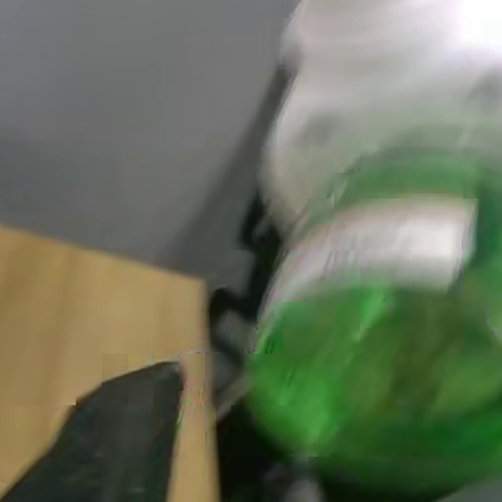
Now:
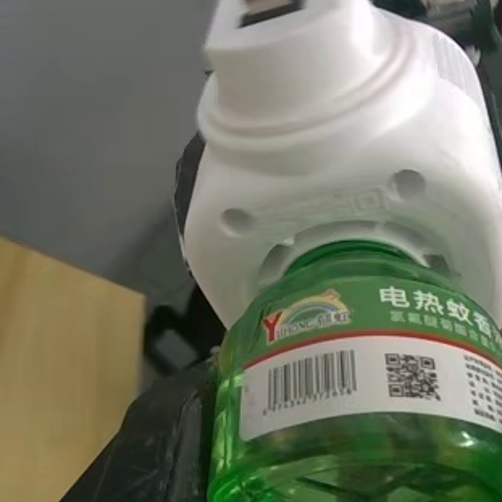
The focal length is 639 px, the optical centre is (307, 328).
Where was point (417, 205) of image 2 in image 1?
moved
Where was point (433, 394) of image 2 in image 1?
moved
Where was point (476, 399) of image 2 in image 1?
moved
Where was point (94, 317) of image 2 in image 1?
[154, 309]
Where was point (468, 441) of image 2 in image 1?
moved
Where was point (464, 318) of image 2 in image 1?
moved
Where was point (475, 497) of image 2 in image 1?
on the gripper
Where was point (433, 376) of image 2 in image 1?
moved
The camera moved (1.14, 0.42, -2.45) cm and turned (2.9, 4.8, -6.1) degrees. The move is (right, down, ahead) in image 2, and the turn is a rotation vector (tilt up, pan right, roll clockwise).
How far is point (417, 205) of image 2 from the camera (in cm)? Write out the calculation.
In image 1: it moved, so can't triangulate
Depth: about 9.3 cm
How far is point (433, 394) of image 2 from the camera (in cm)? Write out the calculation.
In image 1: it moved, so can't triangulate
Depth: about 7.0 cm
